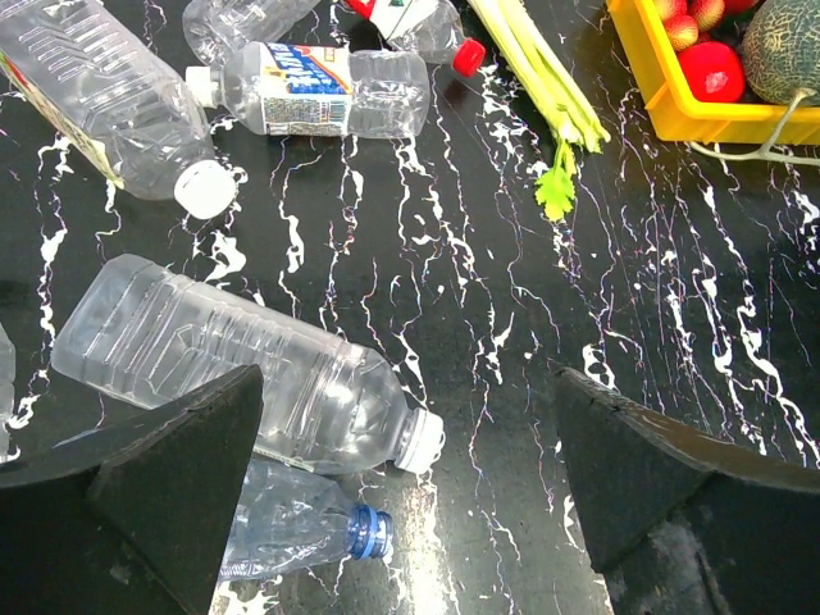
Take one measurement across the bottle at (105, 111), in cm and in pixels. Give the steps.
True size ~ 8.8 cm
Edge pixels: (74, 144), (158, 57)
Size in the image = sqrt((158 - 74)**2 + (144 - 57)**2) = 121 px
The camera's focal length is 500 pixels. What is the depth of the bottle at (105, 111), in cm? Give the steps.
Depth = focal length * true size / size in the image = 500 * 8.8 / 121 = 36.4 cm
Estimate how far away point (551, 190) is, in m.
0.48
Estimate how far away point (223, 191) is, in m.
0.36
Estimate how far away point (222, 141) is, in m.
0.43
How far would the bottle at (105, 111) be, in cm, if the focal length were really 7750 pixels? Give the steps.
Depth = focal length * true size / size in the image = 7750 * 8.8 / 121 = 563.6 cm
